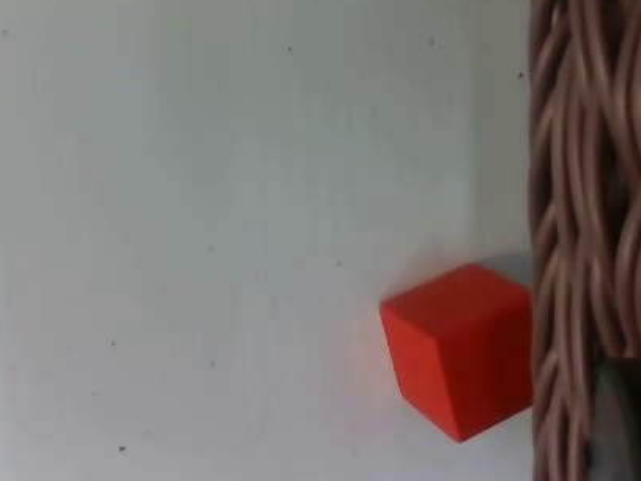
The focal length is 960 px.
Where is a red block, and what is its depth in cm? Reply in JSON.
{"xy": [460, 328], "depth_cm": 22.9}
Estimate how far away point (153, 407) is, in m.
0.230
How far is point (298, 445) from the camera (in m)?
0.247
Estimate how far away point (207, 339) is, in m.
0.233
